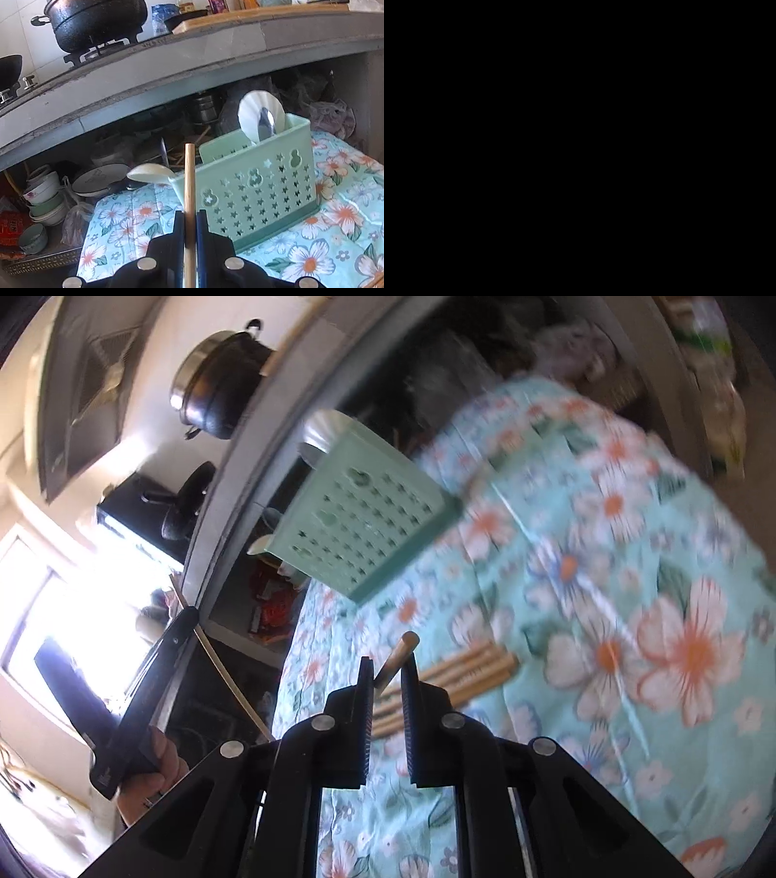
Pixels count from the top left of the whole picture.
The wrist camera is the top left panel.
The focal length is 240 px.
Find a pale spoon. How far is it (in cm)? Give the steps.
Pixel: (149, 173)
Opposite edges: (128, 173), (173, 173)
Size in pixels = 173 - 128 = 45 px
Real size: about 5.1 cm
Depth = focal length * real size / size in pixels = 240 * 5.1 / 45 = 27.2 cm
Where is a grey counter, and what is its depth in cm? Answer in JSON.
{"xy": [151, 67], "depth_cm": 36.7}
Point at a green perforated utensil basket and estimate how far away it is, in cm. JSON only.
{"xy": [252, 192], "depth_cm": 27.7}
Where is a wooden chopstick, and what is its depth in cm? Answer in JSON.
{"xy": [189, 184], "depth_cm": 12.7}
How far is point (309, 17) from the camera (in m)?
0.376
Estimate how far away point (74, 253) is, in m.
0.584
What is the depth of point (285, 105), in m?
0.794
